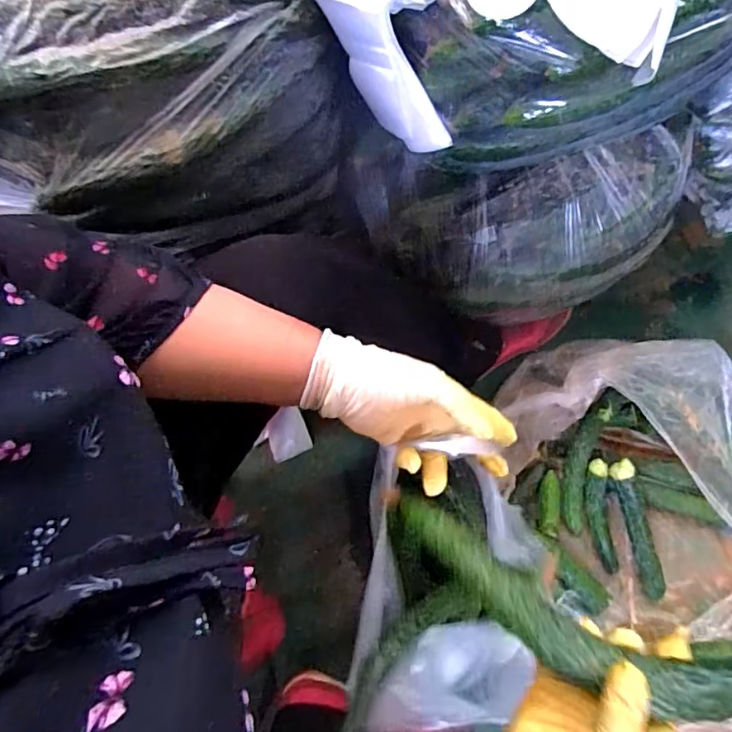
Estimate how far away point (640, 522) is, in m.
0.675
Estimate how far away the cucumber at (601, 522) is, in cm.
71.0
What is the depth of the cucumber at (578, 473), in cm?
72.5
